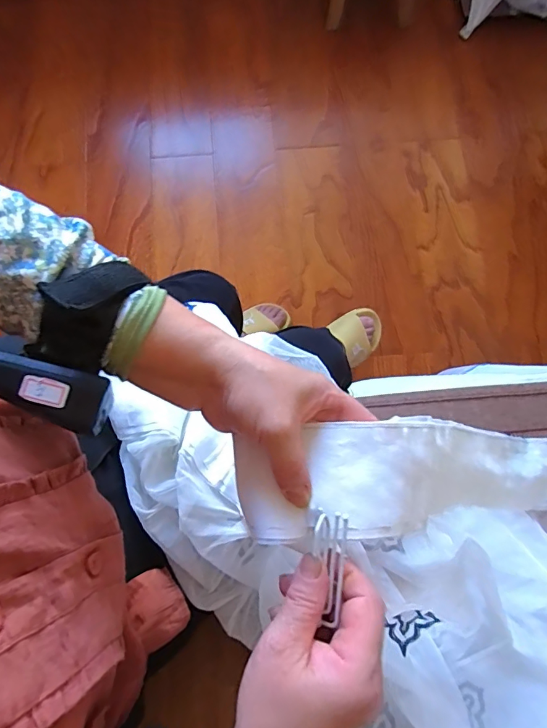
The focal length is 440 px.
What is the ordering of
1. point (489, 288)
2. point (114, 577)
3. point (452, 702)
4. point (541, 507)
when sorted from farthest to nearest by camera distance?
point (489, 288), point (541, 507), point (452, 702), point (114, 577)

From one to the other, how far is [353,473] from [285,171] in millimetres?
1039

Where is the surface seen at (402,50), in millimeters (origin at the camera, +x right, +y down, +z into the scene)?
(368, -898, 1223)

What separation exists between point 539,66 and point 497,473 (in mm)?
1316

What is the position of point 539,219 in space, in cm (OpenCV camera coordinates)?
(68.3, -37.2, 111.1)

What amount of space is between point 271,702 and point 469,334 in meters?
0.98

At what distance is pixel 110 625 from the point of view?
0.26 metres

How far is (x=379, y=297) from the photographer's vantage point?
107.3cm

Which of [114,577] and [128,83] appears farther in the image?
[128,83]

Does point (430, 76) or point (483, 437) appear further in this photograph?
point (430, 76)

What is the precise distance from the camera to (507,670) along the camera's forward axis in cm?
38.4

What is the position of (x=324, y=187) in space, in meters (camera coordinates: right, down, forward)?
(0.134, -0.461, 1.125)

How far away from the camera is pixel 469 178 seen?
1134 millimetres

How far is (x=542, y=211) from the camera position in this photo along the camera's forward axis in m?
1.11

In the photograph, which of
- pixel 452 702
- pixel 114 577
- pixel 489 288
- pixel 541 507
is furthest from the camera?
pixel 489 288

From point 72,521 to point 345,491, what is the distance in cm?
16.1

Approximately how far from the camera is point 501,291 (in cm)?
107.5

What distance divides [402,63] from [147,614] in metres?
1.45

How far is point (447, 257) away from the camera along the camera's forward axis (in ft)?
3.59

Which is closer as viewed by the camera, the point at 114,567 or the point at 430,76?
the point at 114,567

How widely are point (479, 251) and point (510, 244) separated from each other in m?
0.08

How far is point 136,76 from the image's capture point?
1.21 m

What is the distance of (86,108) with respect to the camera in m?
1.20
